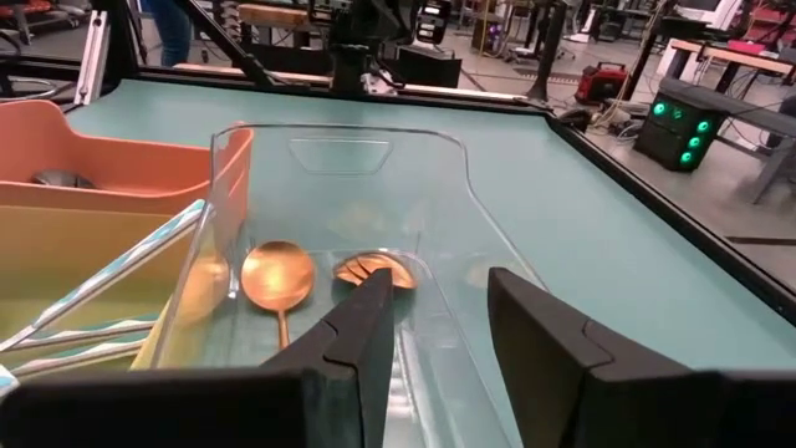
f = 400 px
**Question:** Does the orange tray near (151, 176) appear on the left or right relative to the tool tip?
**Answer:** Left

**Question:** Could you tell me how far to the left or right the blue-and-white diamond-patterned handle near (164, 237) is from the fingers, in cm?
**Answer:** Left 14.3 centimeters

**Question:** What's the along-axis gap between the gripper tips and the orange tray, in cm?
**Answer:** ~27.1 centimeters

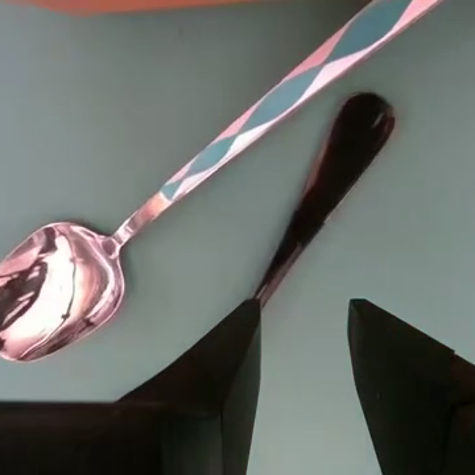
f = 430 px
**Question:** Does the copper spoon near (363, 126) appear on the left or right relative to the tool tip?
**Answer:** Right

**Question:** Could you tell me how far to the left or right the copper-gold utensil near (50, 294) is from the fingers, in cm?
**Answer:** Left 8.3 centimeters

**Question:** What's the along-axis gap between the gripper tips and the copper spoon near (363, 126), in cm?
**Answer:** ~4.1 centimeters

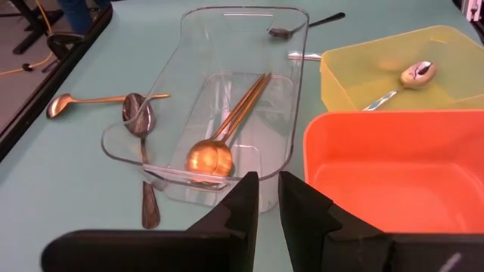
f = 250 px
**Question:** Does the silver spoon near (417, 75) appear on the left or right relative to the tool tip?
**Answer:** Right

**Question:** Could you tell me how far to the left or right the dark spoon near (283, 33) is from the fingers, in cm?
**Answer:** Right 6.2 centimeters

**Question:** What's the along-axis gap between the gripper tips and the silver spoon near (417, 75), in cm?
**Answer:** ~25.0 centimeters

